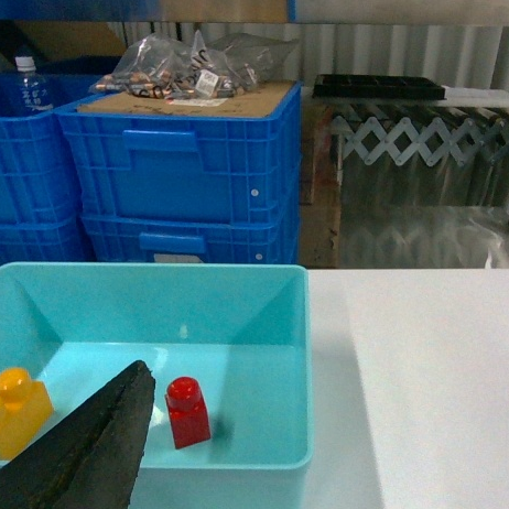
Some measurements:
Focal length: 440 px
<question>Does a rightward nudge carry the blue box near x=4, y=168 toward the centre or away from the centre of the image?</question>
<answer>Toward the centre.</answer>
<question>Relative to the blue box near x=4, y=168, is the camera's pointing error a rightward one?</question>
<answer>Yes.</answer>
